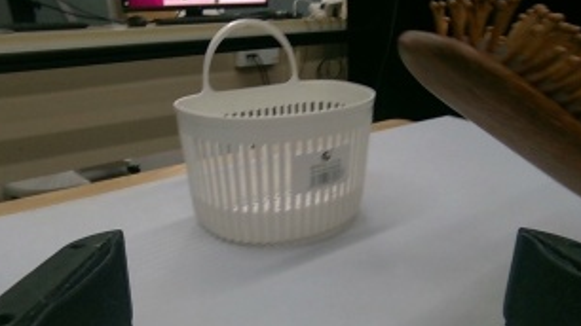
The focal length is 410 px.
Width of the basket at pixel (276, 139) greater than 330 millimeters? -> no
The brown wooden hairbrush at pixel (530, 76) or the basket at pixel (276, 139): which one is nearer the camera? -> the brown wooden hairbrush
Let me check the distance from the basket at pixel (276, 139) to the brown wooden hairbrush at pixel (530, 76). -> ~156 millimeters
